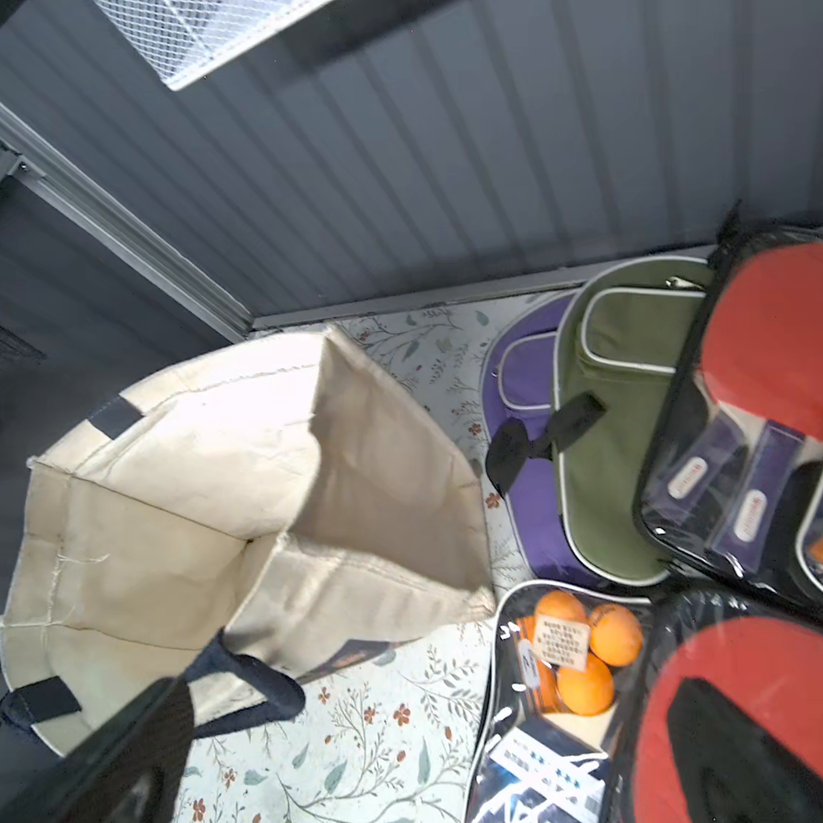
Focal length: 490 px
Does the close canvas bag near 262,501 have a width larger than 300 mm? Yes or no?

no

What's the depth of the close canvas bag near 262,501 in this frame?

54.4 cm

